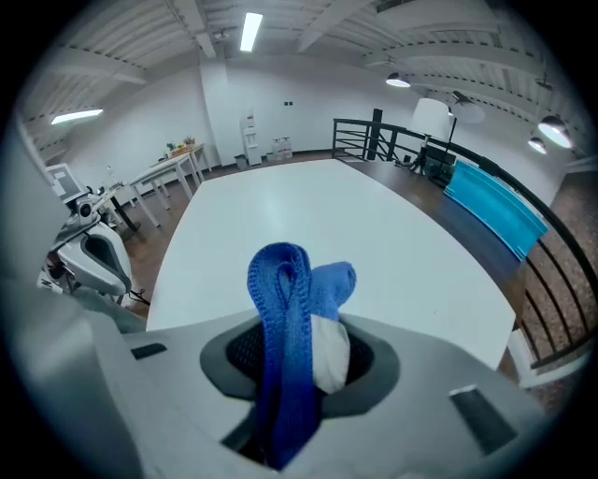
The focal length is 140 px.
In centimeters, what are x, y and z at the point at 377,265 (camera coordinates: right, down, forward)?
(11.5, 4.1, 19.1)

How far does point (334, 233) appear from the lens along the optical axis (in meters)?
0.243

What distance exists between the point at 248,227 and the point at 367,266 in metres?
0.222

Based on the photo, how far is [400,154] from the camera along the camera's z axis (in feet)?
10.412

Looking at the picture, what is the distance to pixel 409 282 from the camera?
165 millimetres

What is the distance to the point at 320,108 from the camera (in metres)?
2.997

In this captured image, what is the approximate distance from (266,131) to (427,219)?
13.632ft

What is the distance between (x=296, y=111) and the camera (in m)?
2.982

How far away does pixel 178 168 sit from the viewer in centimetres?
135.0

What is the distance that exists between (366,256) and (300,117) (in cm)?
434.0

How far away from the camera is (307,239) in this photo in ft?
0.769

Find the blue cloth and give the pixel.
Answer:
(283, 308)

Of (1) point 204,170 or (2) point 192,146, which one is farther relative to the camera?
(1) point 204,170

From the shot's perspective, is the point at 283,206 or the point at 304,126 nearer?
the point at 283,206

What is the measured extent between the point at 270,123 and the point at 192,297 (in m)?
4.244

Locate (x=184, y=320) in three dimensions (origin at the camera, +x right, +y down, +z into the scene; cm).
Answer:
(-15.1, 10.9, 13.8)

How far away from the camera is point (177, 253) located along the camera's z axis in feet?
0.732
